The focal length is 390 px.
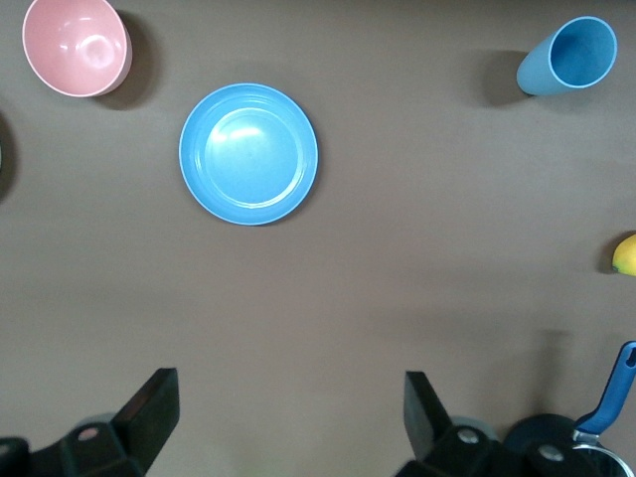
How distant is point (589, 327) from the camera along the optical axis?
0.607m

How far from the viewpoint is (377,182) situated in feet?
1.882

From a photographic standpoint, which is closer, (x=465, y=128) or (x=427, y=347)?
(x=465, y=128)

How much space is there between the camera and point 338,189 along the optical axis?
0.576 m

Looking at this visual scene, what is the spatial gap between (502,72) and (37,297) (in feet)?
2.596

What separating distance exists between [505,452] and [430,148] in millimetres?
510

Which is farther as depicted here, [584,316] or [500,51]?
[584,316]

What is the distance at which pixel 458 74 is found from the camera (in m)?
0.546

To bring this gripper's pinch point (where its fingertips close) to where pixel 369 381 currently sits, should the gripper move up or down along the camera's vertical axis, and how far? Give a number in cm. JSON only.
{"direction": "down", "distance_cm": 17.1}

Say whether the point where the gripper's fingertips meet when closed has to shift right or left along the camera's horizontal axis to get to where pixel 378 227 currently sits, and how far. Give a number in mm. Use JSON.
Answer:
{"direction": "right", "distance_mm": 98}

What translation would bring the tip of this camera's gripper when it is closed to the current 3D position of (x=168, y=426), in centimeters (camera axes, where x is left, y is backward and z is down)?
(4.6, 2.2, 1.0)

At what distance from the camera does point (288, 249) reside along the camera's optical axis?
1.945 feet

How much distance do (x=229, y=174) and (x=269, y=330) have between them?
0.252m

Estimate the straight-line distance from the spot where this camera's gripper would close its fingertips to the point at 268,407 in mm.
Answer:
530

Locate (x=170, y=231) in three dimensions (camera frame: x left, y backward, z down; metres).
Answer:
(0.231, -0.591, -0.014)

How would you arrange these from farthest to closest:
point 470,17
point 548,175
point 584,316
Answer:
point 584,316 → point 548,175 → point 470,17

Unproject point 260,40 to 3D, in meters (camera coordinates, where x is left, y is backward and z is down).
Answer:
(0.085, -0.543, -0.284)

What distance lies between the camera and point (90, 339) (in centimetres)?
62.3

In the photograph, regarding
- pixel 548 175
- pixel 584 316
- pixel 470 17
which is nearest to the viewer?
pixel 470 17

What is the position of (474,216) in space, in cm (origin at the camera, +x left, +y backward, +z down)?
(-23.3, -58.0, -3.6)

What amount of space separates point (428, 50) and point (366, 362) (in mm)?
481

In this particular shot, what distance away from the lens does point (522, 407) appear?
2.076ft

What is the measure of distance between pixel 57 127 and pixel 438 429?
26.06 inches

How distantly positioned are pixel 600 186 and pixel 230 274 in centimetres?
57.7

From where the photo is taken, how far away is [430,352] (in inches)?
24.33

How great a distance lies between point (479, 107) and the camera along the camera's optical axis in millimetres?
553

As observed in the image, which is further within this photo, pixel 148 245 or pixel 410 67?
pixel 148 245
